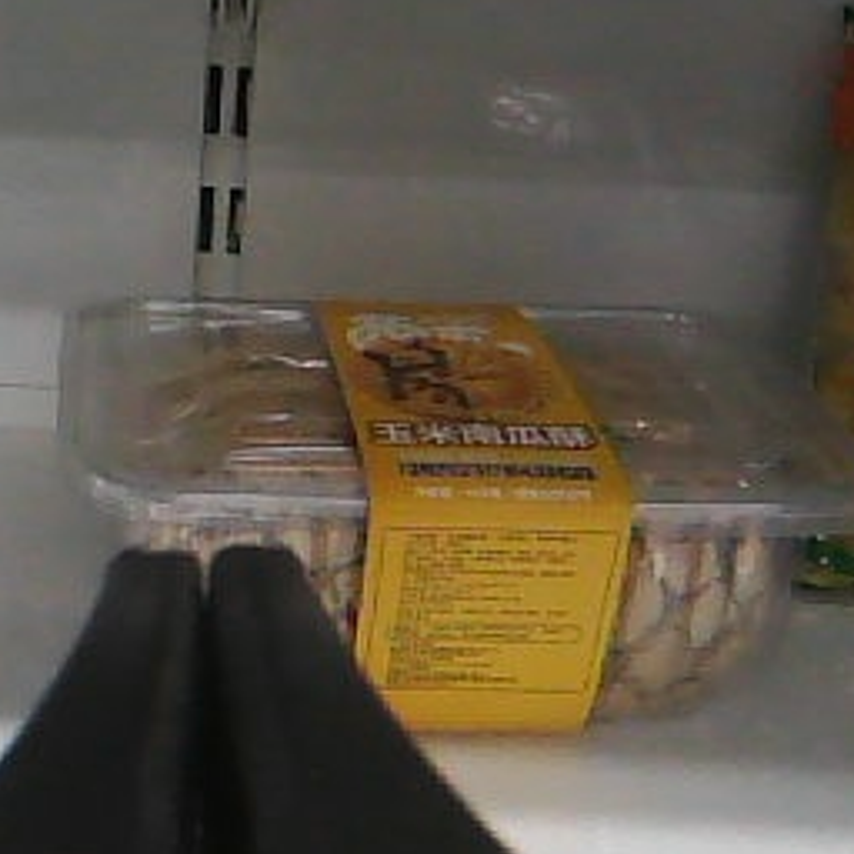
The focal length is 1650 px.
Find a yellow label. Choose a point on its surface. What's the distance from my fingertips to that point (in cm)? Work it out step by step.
Where the fingertips would meet: at (205, 670), depth ~ 12.0 cm
Yellow label: at (472, 515), depth ~ 44.6 cm
Forward = object depth - fingertip depth = 44.6 - 12.0 = 32.6 cm
Right of the fingertips ~ 7.2 cm
Down from the fingertips ~ 3.9 cm
Total distance = sqrt(forward**2 + right**2 + down**2) = sqrt(32.6**2 + 7.2**2 + 3.9**2) = 33.6 cm
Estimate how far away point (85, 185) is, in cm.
64.8
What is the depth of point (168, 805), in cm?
8.3
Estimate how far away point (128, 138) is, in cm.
64.2
